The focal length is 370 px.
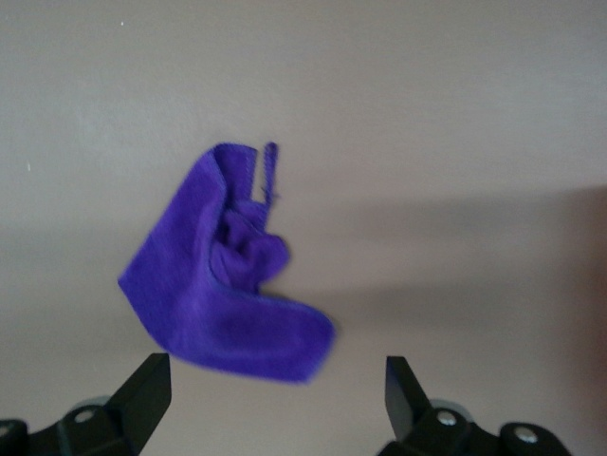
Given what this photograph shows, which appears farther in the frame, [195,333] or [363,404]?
[363,404]

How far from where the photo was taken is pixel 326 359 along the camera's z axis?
313 millimetres

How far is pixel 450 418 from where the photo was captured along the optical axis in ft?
0.33

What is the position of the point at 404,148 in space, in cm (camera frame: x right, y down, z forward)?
(7.6, -6.2, 28.2)

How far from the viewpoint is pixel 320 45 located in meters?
0.27

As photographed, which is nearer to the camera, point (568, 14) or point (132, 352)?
point (568, 14)

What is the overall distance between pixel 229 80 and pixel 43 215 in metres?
0.19

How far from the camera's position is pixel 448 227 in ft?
0.96

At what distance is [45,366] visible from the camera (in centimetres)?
32.0

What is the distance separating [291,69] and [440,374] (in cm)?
27.8

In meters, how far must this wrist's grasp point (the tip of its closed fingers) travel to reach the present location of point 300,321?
0.14

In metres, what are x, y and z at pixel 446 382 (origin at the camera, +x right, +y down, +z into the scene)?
(0.121, 0.132, 0.314)

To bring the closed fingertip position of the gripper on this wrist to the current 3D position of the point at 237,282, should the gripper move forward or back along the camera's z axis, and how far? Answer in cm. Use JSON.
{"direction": "forward", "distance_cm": 11.2}

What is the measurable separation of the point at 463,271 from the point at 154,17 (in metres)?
0.31

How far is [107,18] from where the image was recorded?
271 millimetres

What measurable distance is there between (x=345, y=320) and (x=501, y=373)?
0.14 m

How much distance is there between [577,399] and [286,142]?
1.082ft

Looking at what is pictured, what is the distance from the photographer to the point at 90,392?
1.060 ft

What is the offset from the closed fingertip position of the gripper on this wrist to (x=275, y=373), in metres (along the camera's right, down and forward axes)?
(-0.015, 0.061, 0.143)

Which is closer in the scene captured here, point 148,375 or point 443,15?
point 148,375

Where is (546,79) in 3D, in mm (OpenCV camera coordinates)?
(180, -112, 272)

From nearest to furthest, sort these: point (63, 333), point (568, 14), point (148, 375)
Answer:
point (148, 375), point (568, 14), point (63, 333)

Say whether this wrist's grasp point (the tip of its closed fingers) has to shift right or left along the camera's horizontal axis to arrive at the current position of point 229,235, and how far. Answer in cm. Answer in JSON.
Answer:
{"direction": "left", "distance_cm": 4.6}

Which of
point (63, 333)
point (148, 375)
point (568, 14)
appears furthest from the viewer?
point (63, 333)

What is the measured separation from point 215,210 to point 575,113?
0.28 m

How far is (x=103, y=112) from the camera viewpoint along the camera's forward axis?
0.928 feet

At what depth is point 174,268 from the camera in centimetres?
28.5
